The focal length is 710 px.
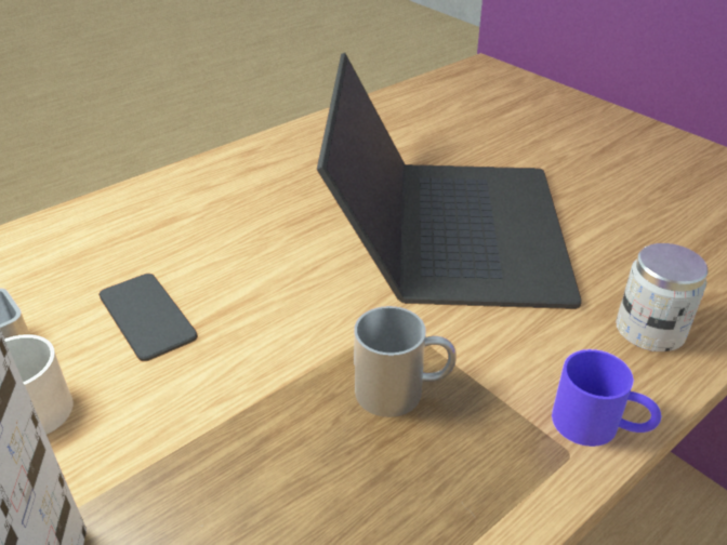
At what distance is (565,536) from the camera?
2.219 ft

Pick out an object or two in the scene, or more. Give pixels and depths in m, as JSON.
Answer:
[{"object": "laptop", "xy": [443, 216], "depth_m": 1.087}, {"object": "jar", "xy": [662, 296], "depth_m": 0.817}, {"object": "mug", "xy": [394, 373], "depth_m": 0.750}, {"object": "phone", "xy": [147, 317], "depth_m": 0.914}]

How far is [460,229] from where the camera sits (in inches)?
41.72

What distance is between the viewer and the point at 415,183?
1.167 metres

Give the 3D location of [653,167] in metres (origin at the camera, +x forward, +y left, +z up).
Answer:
(1.232, -0.508, 0.184)

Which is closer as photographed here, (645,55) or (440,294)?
(440,294)

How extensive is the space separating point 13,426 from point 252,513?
0.834ft

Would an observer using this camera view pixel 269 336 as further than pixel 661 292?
Yes

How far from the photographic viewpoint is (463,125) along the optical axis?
1357 mm

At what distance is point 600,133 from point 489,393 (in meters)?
0.717

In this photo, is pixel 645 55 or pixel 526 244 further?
pixel 645 55

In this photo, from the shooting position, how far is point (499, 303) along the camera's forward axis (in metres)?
0.934

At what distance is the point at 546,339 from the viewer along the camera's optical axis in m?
0.892

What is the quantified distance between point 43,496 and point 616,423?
555 millimetres

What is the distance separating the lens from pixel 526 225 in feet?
3.510

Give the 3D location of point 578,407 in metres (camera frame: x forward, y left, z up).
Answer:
(0.734, -0.223, -0.140)

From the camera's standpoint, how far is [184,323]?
0.904m

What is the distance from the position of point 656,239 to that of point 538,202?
184 mm
